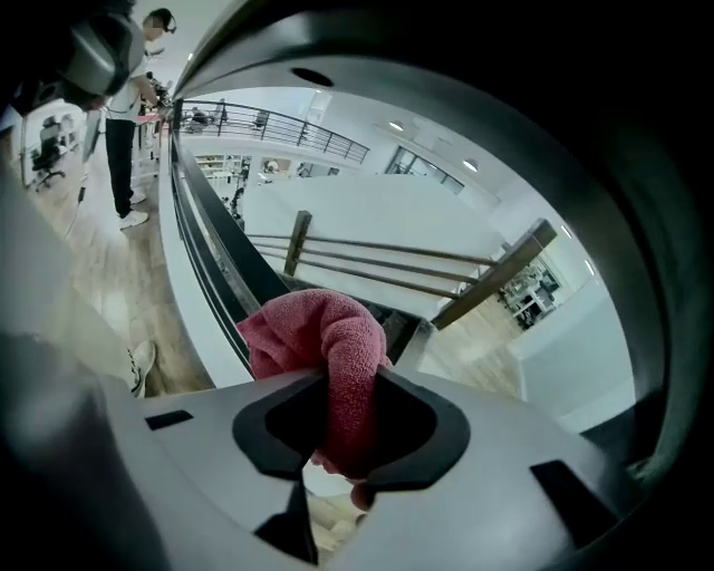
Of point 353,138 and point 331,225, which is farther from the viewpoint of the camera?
point 353,138

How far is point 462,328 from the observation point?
6.009 feet

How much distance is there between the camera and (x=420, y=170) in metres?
6.43

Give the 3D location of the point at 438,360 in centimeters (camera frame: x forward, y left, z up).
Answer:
(133.0, -74.7, -69.7)

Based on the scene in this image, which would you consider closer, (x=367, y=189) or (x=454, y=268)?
(x=454, y=268)

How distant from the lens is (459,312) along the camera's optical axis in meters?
1.37

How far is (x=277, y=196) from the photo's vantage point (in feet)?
8.31

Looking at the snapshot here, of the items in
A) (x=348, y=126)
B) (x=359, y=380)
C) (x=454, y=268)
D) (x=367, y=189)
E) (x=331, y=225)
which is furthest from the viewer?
(x=348, y=126)

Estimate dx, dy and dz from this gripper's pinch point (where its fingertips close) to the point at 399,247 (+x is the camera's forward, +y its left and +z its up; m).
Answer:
(1.474, -0.443, 0.394)

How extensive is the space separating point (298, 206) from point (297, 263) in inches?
35.32

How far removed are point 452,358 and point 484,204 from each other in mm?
6584

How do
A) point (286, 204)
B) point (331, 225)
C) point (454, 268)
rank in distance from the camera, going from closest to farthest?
point (454, 268) < point (331, 225) < point (286, 204)

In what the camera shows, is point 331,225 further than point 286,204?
No

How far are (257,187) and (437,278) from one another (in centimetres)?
356.0

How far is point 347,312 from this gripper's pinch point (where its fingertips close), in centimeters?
3.3

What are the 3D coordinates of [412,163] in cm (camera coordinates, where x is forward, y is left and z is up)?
(650.4, -259.8, 538.1)

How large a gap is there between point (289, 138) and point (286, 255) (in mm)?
4960

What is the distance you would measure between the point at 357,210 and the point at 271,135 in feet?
17.36

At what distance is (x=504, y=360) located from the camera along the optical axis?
1824 millimetres

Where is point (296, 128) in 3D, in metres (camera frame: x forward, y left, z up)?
(4.418, 1.997, 5.253)

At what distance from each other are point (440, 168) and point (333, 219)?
675.9 centimetres

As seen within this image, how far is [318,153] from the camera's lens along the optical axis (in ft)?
17.87

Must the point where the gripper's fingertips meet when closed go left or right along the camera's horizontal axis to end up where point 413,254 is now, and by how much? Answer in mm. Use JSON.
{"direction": "right", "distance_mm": 562}

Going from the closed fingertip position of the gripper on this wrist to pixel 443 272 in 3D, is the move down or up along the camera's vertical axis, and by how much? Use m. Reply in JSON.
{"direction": "up", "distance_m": 0.140}

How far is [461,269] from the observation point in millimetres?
1331

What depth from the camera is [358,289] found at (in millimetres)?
2051

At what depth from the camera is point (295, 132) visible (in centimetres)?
447.0
